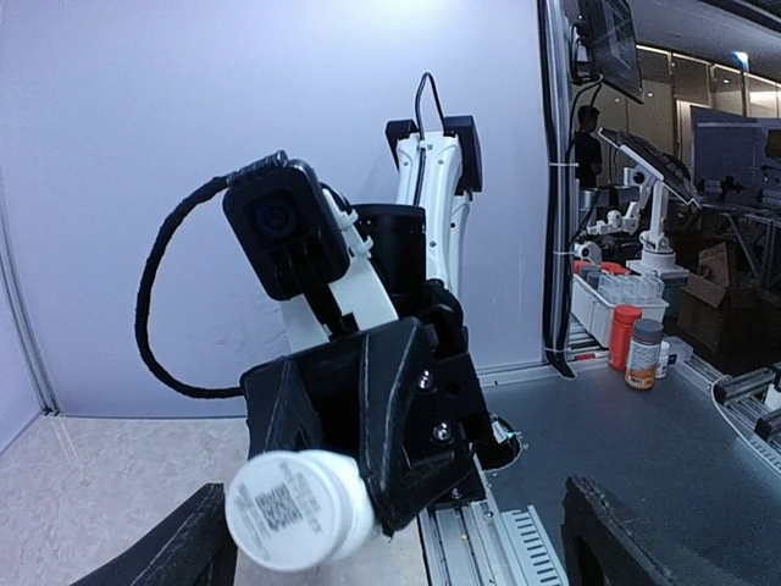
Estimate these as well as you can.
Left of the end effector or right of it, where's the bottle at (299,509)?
left
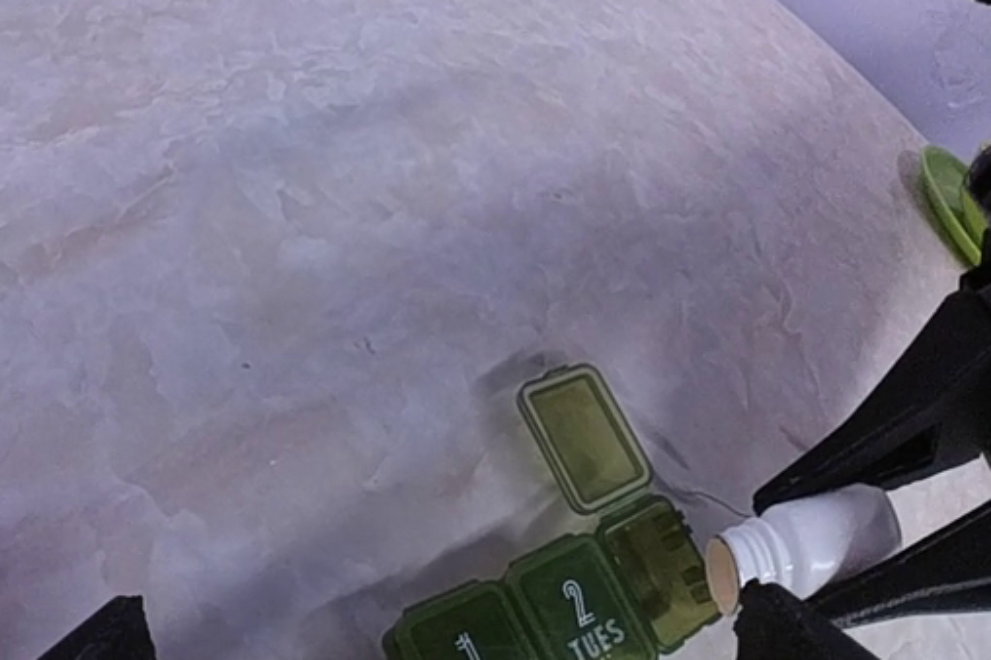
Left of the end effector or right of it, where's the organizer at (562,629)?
right
